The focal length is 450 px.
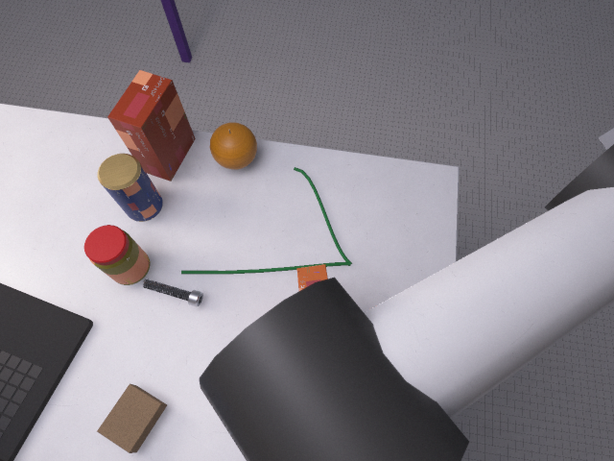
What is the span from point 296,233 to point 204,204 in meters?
0.176

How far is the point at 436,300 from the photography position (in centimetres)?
27.2

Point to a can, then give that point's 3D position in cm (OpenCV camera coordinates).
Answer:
[129,186], at (-27.1, -6.7, 70.3)

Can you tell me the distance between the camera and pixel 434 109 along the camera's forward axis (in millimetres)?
1952

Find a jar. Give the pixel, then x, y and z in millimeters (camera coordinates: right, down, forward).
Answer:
(117,254), at (-275, 36, 667)

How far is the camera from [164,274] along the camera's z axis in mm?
767

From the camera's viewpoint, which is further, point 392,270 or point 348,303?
point 392,270

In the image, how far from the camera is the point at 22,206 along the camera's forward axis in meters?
0.821

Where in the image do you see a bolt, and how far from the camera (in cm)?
[175,292], 73.5 cm

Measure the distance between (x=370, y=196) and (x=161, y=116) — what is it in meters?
0.381

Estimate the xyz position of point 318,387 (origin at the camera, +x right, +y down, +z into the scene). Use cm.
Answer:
(0.5, 7.7, 22.2)

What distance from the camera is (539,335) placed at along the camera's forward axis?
27.6 cm

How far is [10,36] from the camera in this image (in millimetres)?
2135

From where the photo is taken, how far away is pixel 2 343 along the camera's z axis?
71.2 cm

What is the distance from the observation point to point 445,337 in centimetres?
25.5

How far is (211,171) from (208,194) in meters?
0.049

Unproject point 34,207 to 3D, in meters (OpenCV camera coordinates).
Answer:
(-0.484, -0.040, 0.820)

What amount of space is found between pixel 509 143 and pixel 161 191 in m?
1.559
